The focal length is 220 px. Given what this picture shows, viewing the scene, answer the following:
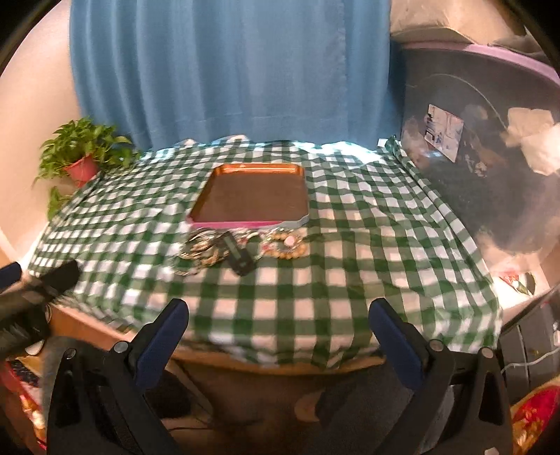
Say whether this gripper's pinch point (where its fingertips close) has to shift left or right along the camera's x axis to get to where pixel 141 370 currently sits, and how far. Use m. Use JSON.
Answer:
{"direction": "left", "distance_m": 0.053}

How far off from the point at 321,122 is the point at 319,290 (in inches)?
21.46

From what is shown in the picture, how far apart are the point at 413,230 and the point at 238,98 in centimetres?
68.2

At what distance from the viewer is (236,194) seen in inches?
19.99

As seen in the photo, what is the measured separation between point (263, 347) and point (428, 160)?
61.0 cm

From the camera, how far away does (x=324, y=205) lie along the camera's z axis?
0.466m

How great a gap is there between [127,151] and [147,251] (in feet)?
1.892

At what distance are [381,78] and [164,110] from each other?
2.472 ft

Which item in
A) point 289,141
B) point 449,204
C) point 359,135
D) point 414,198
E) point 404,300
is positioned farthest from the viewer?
point 289,141

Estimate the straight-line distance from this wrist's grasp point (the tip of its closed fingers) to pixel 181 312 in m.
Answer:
0.060

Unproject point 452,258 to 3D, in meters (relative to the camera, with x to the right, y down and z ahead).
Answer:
(0.354, 0.041, 0.334)

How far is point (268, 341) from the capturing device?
0.270m

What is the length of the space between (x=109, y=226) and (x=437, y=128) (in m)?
0.896

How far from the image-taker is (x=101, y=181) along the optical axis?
62.9 cm

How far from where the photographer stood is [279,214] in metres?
0.450

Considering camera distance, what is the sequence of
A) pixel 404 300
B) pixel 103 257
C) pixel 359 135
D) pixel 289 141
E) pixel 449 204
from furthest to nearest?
1. pixel 289 141
2. pixel 359 135
3. pixel 449 204
4. pixel 103 257
5. pixel 404 300

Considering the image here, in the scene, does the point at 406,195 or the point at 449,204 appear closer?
the point at 449,204

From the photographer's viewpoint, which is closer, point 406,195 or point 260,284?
point 260,284

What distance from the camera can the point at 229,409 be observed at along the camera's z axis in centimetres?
55.0

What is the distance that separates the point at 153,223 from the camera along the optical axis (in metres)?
0.431

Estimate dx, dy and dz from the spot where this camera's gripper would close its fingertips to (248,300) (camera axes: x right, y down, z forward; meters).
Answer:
(-0.046, 0.056, 0.180)

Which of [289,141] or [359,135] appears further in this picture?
[289,141]

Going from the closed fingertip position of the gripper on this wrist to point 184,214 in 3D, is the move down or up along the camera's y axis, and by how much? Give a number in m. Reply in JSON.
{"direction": "up", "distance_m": 0.088}

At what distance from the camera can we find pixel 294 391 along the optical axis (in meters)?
0.604

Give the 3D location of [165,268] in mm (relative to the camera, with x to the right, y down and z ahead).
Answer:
(-205, 56, 350)

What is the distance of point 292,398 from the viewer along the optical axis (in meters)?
0.585

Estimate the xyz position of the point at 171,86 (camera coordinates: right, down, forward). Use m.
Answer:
(-0.392, -0.554, 0.573)
